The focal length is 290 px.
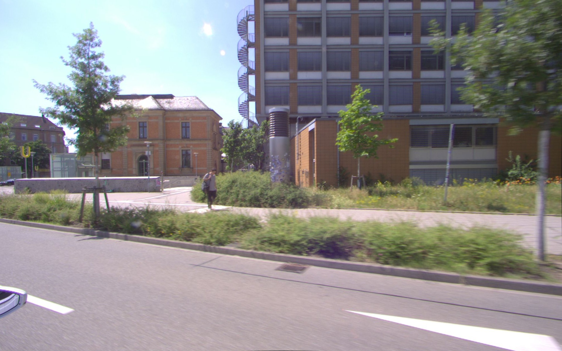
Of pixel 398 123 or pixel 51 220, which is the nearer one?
pixel 51 220

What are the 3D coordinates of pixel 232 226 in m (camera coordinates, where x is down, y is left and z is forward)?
(1.11, 1.23, 7.22)

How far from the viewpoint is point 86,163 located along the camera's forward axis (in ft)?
118

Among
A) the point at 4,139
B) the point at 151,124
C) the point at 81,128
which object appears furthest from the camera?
the point at 151,124

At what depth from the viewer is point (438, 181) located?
1955 centimetres

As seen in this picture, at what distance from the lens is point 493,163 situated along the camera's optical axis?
1943 cm

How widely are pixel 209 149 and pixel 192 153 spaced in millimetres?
2700

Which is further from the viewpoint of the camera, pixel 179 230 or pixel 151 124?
pixel 151 124

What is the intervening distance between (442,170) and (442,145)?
1.64 meters

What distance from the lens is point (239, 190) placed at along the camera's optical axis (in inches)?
533

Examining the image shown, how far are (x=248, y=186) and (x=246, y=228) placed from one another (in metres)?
6.15

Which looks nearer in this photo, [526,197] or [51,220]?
[51,220]

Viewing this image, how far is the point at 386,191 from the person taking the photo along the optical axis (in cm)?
1542

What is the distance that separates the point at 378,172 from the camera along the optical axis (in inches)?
774

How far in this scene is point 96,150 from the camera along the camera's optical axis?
9.64 meters

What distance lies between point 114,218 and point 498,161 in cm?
2240

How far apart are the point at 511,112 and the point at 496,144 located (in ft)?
59.6

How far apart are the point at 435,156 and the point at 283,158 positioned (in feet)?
40.8

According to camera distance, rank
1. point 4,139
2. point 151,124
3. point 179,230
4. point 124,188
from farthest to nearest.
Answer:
point 151,124
point 124,188
point 4,139
point 179,230

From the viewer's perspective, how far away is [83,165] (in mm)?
35142

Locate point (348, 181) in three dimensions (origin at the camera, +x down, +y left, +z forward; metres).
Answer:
(0.07, -4.60, 19.79)

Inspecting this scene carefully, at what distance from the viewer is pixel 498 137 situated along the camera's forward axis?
19.2 m

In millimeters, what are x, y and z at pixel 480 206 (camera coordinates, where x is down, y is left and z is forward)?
(874, -7098, 10246)
